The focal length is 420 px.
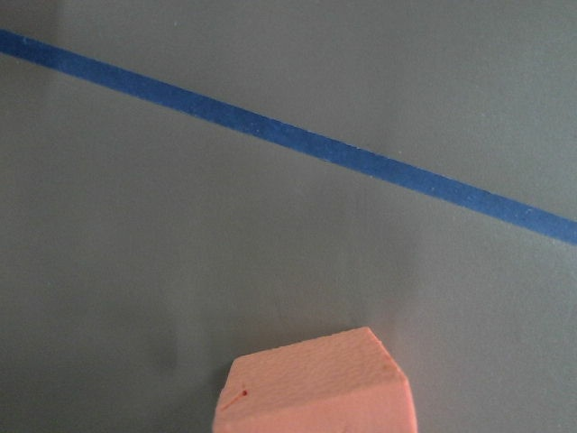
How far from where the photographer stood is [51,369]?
17.9 centimetres

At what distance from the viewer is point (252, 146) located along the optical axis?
0.18m

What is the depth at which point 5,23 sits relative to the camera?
0.598 ft

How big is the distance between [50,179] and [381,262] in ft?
0.48

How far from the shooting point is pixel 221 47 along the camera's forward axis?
182 mm

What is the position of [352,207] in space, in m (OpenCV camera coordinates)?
(0.027, -0.005, 0.182)

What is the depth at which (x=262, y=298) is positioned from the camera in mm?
181

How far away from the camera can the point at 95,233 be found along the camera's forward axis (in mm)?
181

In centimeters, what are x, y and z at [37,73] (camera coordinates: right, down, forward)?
(-11.0, -6.3, 18.2)

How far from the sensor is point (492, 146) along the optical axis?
18.2 cm

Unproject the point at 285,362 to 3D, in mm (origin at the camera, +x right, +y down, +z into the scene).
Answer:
(-1, 54, 159)

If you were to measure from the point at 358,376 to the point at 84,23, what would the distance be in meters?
0.18

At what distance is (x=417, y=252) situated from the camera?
0.18 m

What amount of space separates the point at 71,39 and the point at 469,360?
0.22 meters

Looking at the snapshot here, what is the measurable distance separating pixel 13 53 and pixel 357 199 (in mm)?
163

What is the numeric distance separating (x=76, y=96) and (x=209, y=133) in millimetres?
60

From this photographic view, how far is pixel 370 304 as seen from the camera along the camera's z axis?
181 mm

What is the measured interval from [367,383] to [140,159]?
0.422ft
